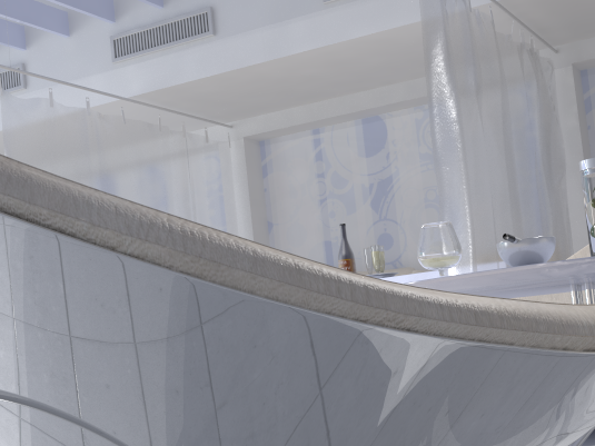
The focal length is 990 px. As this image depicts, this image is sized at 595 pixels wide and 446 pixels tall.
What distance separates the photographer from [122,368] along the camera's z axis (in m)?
0.80

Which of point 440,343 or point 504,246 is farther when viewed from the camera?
point 504,246

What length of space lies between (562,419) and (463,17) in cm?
334

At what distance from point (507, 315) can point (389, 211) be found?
5458mm

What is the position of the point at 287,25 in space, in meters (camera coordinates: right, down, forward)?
(-0.05, -1.04, 5.29)

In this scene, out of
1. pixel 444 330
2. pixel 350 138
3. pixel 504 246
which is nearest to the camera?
pixel 444 330

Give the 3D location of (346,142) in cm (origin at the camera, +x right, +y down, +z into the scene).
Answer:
(32, -52, 642)

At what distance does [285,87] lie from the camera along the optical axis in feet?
19.3

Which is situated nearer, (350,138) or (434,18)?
(434,18)

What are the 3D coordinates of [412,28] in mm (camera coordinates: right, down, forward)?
(580, -980, 5009)

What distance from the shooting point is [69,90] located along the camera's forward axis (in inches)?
237

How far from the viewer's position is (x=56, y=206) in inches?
29.8

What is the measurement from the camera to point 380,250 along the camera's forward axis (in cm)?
495

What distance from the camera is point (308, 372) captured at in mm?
763

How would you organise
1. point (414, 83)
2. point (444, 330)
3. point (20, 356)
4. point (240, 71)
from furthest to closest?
point (414, 83)
point (240, 71)
point (20, 356)
point (444, 330)

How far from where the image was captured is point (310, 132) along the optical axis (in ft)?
21.5

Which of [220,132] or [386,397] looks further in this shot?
[220,132]

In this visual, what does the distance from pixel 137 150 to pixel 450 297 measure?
5.06 m

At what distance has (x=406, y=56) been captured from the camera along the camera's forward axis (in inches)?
216

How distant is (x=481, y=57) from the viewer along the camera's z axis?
433cm

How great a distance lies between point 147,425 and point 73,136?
15.3 feet

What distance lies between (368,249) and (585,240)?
1316 mm

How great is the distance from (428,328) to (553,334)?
13 centimetres
